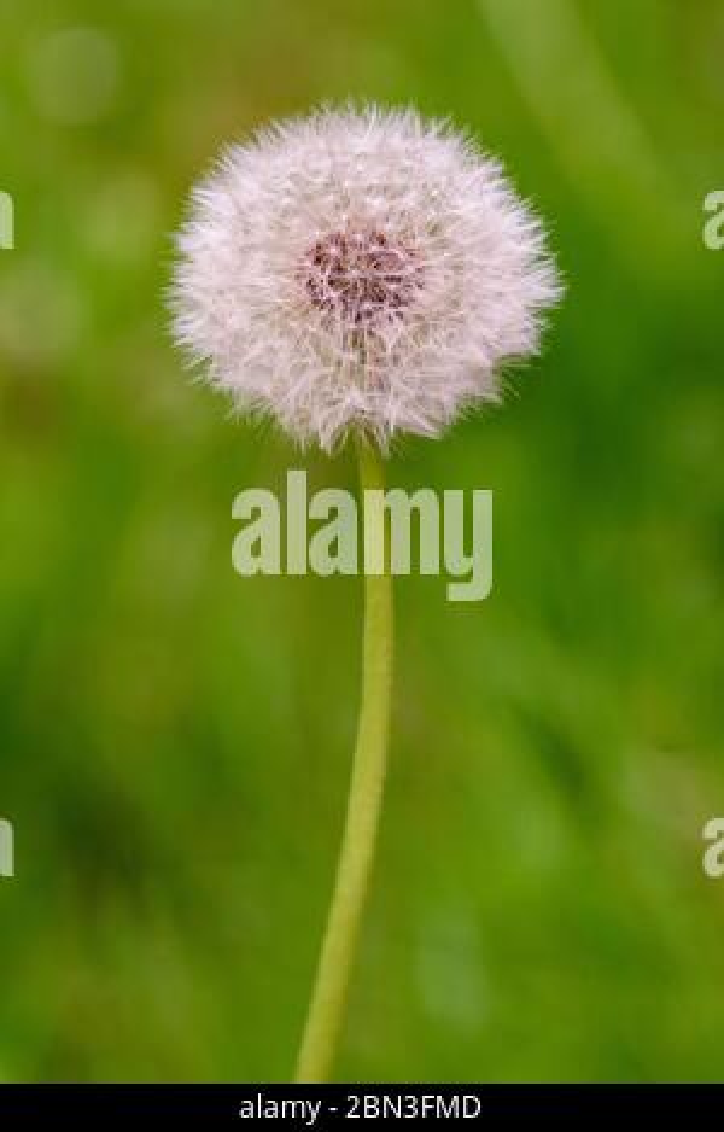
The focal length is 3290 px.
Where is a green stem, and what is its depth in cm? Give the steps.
Location: (358, 809)
Endpoints: (324, 1080), (377, 457)
Span in pixels = √((377 - 324)² + (1080 - 457)²) = 625 px
True span ≈ 6.8 cm
Depth = focal length · true span / span in pixels = 3290 · 6.8 / 625 = 35.8 cm
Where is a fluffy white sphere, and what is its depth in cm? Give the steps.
Location: (360, 276)
Endpoints: (177, 276), (553, 271)
Span in pixels = √((553 - 177)² + (276 - 271)²) = 376 px
True span ≈ 4.5 cm
Depth = focal length · true span / span in pixels = 3290 · 4.5 / 376 = 39.4 cm
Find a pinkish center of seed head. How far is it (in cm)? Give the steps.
Location: (360, 276)
Endpoints: (305, 269), (418, 286)
Span in pixels = √((418 - 305)² + (286 - 269)²) = 114 px
True span ≈ 1.4 cm
Depth = focal length · true span / span in pixels = 3290 · 1.4 / 114 = 40.4 cm
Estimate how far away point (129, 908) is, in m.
0.558
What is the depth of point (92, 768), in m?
0.583
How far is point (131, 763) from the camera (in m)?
0.584
